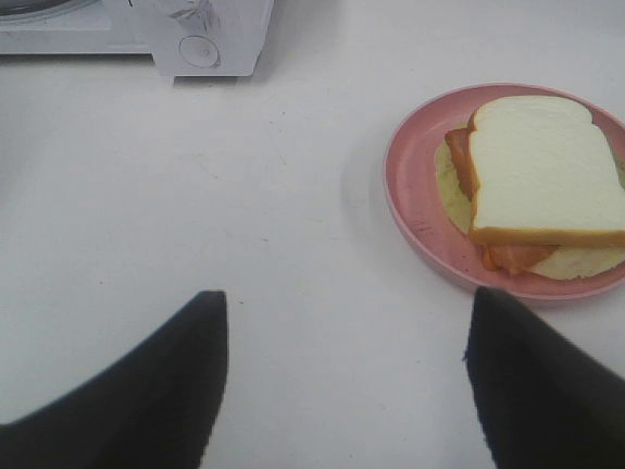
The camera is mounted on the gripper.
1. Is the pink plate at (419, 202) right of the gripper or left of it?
right
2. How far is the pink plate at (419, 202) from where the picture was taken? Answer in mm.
429 millimeters
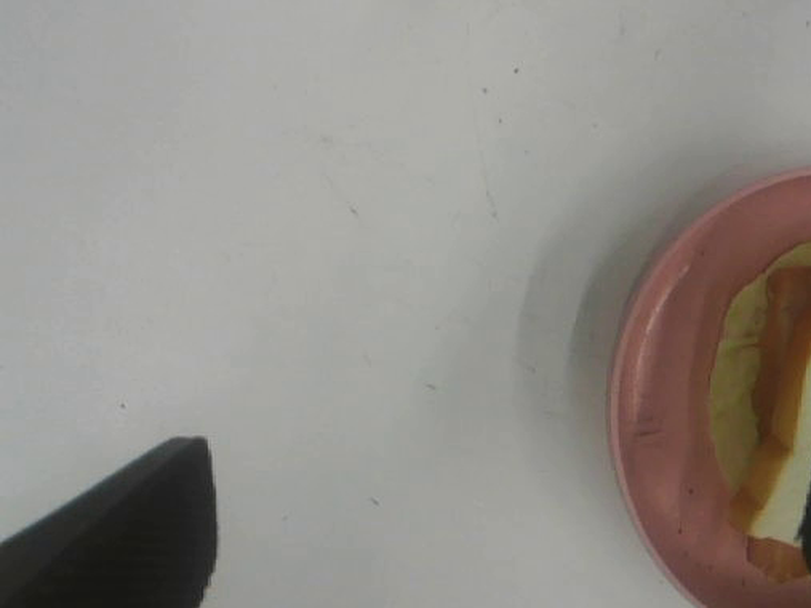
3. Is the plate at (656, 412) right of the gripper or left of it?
right
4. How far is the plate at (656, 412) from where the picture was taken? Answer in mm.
354 millimeters
